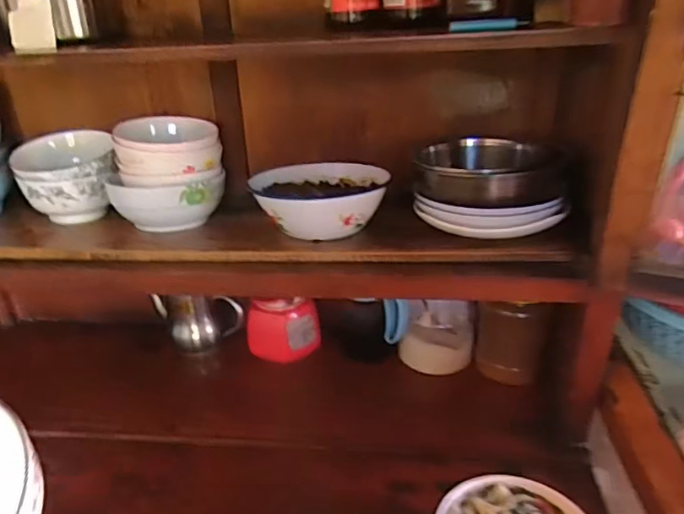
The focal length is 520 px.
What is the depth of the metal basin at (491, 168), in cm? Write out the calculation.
Opposite edges: (415, 172), (567, 172)
Actual size: about 20.1 cm
Apparent size = 567 - 415 = 152 px
Depth = focal length * actual size / apparent size = 520 * 20.1 / 152 = 68.8 cm
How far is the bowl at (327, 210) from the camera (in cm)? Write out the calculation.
Opposite edges: (247, 184), (391, 179)
Actual size: about 19.4 cm
Apparent size = sqrt((391 - 247)^2 + (184 - 179)^2) = 144 px
Depth = focal length * actual size / apparent size = 520 * 19.4 / 144 = 70.1 cm
